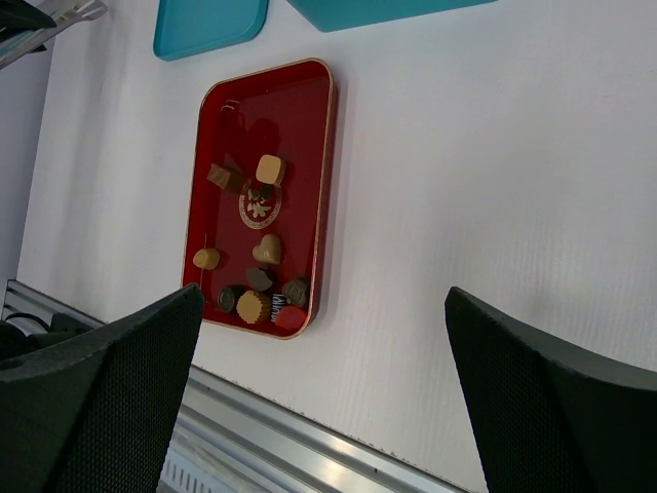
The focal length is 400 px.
<question>Tell me whether the jaws would still fall short of the teal rounded-square plastic box at pixel (x=341, y=20) once pushed 40 cm along their axis. Yes or no?</question>
<answer>no</answer>
<question>Is the teal rounded-square plastic box at pixel (x=341, y=20) on the gripper's line, within 3 cm? Yes or no?</question>
<answer>yes</answer>
<question>How far in front of the tool tip does the tray at pixel (x=277, y=112) sit along the gripper's pointing direction, ignoring sideways offset? Use a full sentence.</question>
<answer>In the pointing direction, the distance still to close between the jaws and the tray at pixel (x=277, y=112) is 26.3 cm.</answer>
<question>does the gripper need to shift right to line up with the tray at pixel (x=277, y=112)
Yes or no?</question>
<answer>no</answer>
